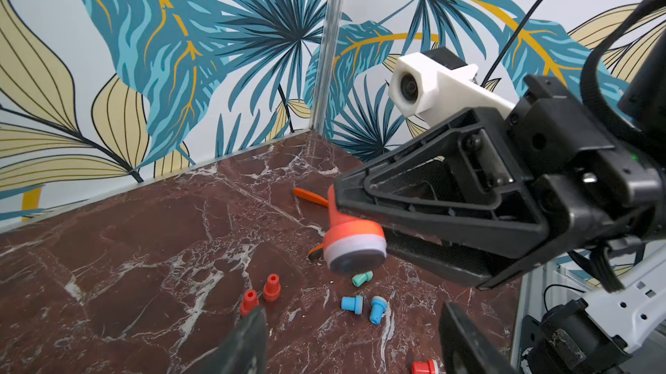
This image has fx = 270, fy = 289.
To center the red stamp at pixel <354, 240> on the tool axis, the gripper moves 0.0 cm right and 1.8 cm up.
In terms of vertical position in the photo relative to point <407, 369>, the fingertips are further up.
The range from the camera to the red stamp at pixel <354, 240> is 10.2 cm.
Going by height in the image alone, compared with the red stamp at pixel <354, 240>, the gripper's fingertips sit lower.
